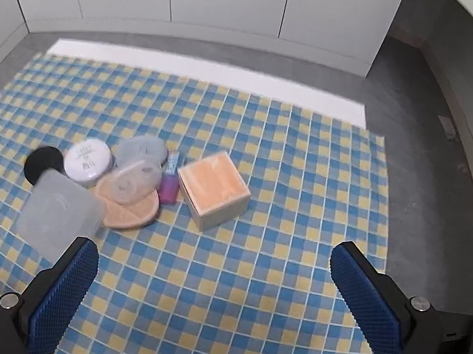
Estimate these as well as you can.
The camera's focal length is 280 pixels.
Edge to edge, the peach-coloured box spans 5.4 centimeters.
